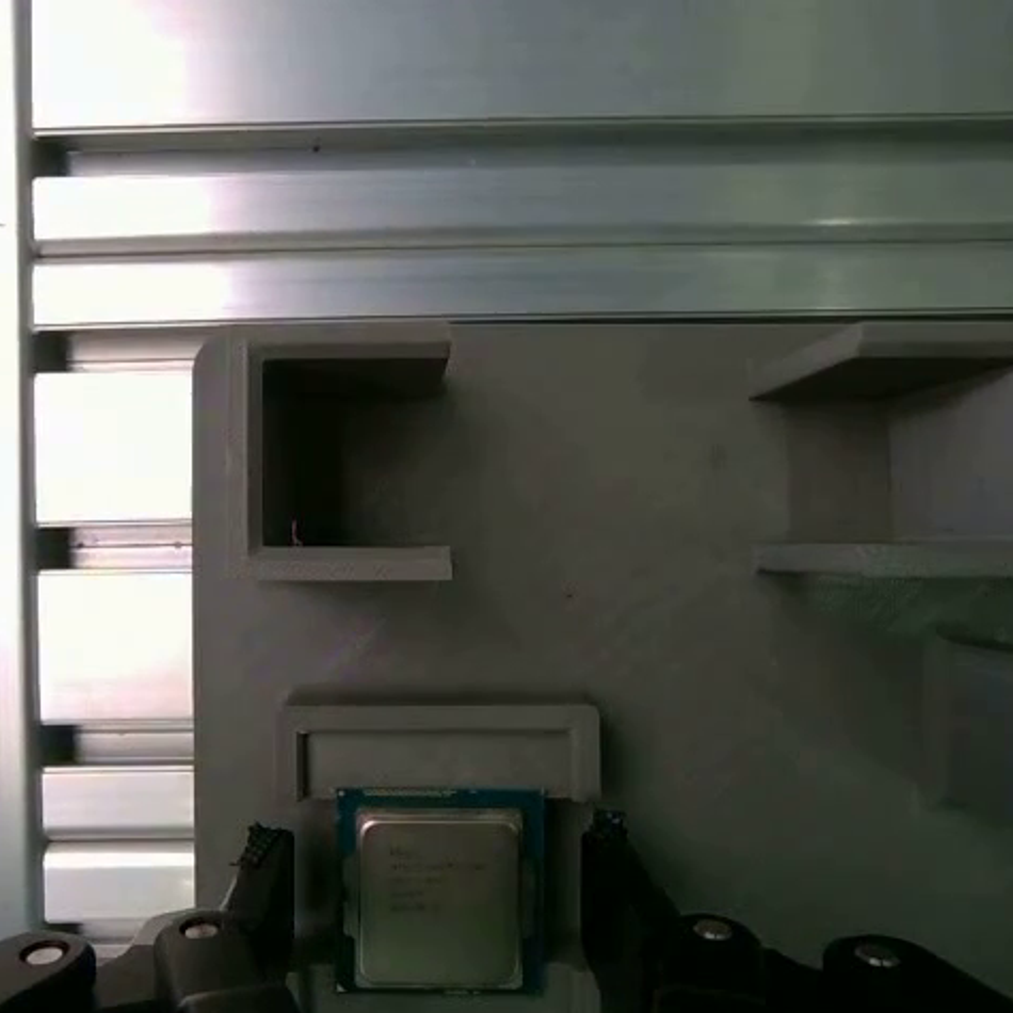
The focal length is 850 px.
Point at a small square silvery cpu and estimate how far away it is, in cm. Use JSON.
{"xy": [440, 864], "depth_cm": 14.8}
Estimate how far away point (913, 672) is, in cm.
16.2
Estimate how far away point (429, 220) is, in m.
0.171
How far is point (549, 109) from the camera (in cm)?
17.1
